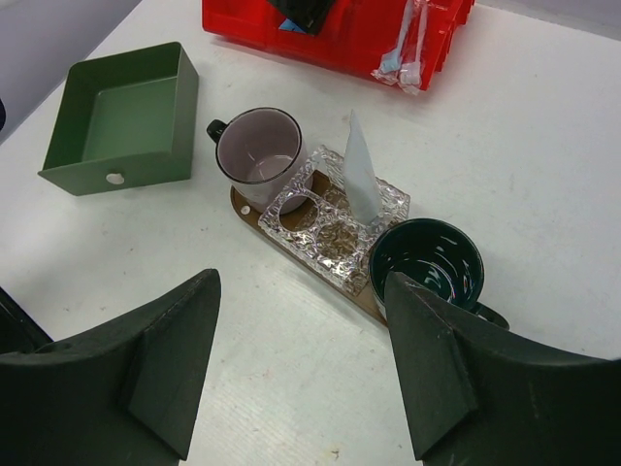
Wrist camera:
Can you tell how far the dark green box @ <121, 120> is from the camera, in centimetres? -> ~58.2 centimetres
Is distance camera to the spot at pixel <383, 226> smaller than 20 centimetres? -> No
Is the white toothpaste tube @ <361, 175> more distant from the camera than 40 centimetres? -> No
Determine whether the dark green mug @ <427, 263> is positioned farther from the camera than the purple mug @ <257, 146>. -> No
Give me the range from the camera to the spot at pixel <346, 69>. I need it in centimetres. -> ~51.5 centimetres
